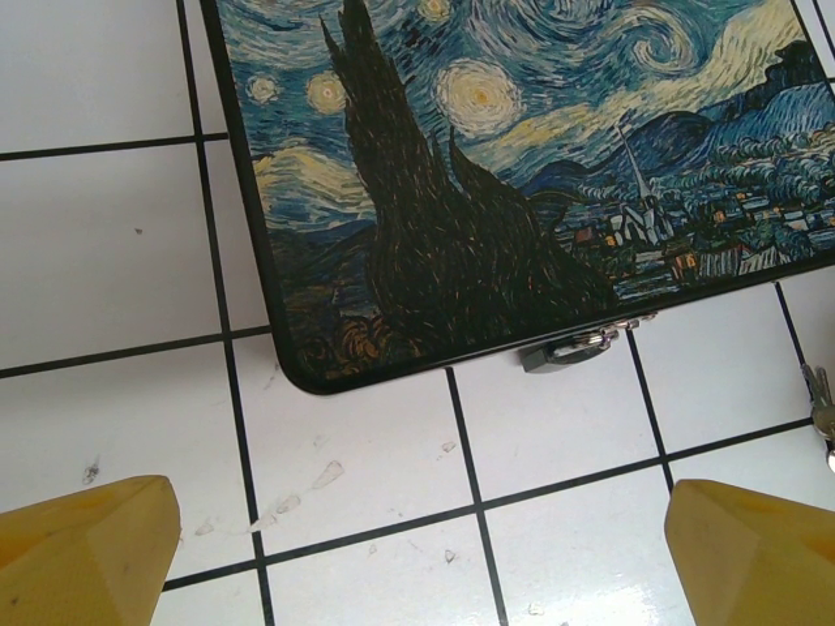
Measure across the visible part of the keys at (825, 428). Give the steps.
Real span ~ 5.6 cm
Edges: (815, 367), (833, 472)
Span in pixels = sqrt((833 - 815)**2 + (472 - 367)**2) = 107 px
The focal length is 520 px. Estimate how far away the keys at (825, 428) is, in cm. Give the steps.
Depth = focal length * real span / span in pixels = 520 * 5.6 / 107 = 27.2 cm
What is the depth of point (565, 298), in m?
0.175
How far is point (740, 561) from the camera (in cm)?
7.3
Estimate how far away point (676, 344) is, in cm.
27.4
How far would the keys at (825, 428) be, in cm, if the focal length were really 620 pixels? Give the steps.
Depth = focal length * real span / span in pixels = 620 * 5.6 / 107 = 32.4 cm
